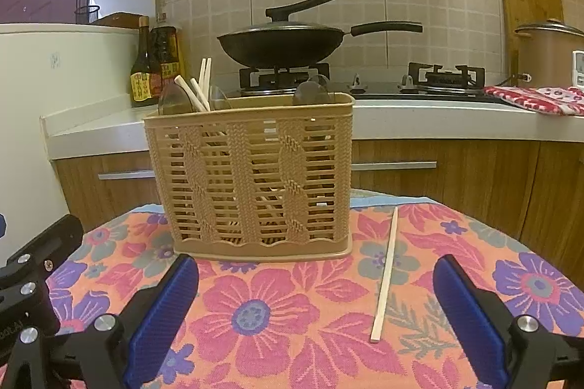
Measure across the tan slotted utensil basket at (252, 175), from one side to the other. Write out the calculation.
True size ≈ 16.1 cm
Edge pixels: (247, 98), (253, 260)
Size in the image = √((253 - 247)² + (260 - 98)²) = 162 px
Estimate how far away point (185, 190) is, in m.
0.263
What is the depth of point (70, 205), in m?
0.528
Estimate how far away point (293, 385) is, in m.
0.161
